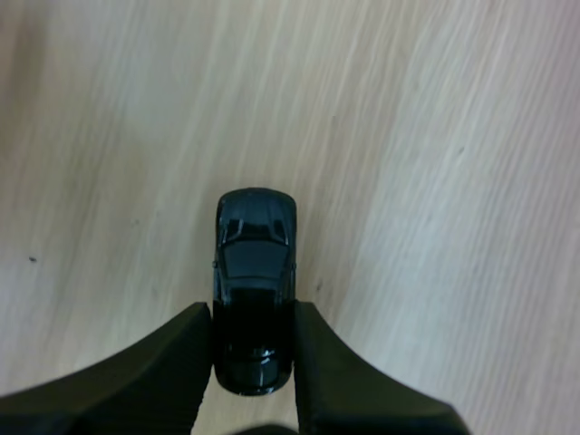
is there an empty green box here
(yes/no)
No.
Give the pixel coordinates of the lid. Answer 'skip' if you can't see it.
skip
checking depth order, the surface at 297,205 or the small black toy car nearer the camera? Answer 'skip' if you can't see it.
The small black toy car.
